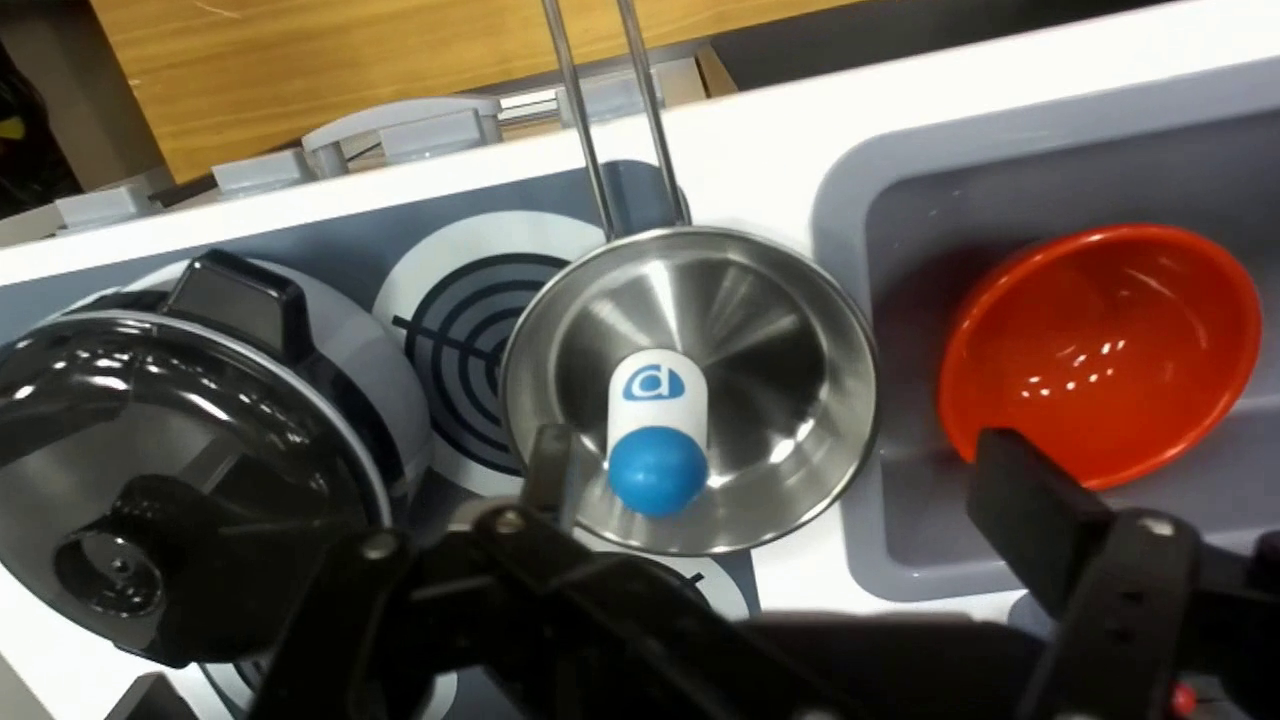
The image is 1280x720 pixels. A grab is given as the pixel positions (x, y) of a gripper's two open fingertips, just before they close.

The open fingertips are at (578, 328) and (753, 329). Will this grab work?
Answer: No

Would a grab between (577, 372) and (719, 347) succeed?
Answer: No

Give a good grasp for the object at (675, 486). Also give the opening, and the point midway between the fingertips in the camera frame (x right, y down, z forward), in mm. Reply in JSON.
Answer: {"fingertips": [[576, 420], [740, 432]], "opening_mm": 51, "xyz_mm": [6, 20, 229]}

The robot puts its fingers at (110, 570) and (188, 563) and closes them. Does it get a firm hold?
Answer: No

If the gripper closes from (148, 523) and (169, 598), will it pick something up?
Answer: No

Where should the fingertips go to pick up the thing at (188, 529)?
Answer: [[24, 545], [260, 553]]

